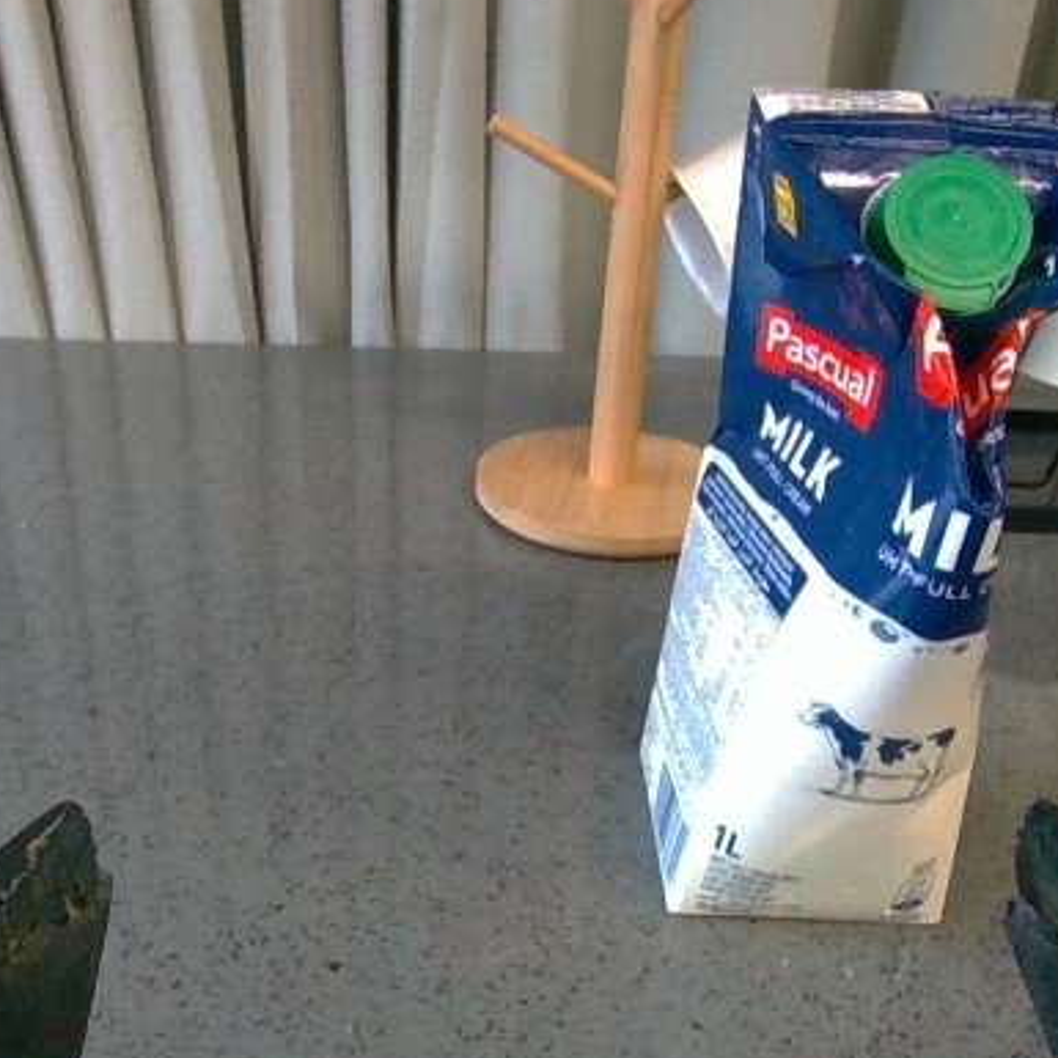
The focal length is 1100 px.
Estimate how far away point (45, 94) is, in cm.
65.0
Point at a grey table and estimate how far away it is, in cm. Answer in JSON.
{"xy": [108, 630], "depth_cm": 41.7}
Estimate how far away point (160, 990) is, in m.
0.269
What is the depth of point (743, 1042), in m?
0.261
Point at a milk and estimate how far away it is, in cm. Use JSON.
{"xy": [839, 548], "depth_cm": 23.7}
